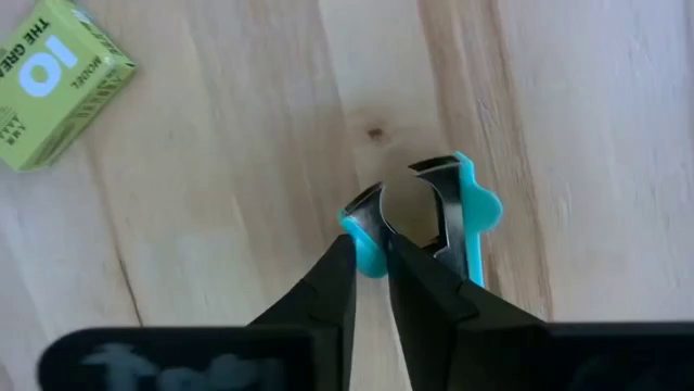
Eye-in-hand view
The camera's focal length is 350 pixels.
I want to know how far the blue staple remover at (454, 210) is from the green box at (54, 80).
about 12.7 cm
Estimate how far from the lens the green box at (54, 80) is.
about 10.6 cm
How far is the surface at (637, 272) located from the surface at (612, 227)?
about 1.9 cm
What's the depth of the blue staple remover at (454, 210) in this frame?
about 10.5 cm
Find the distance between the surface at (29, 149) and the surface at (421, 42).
about 12.9 cm
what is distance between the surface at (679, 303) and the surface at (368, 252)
about 11.4 cm
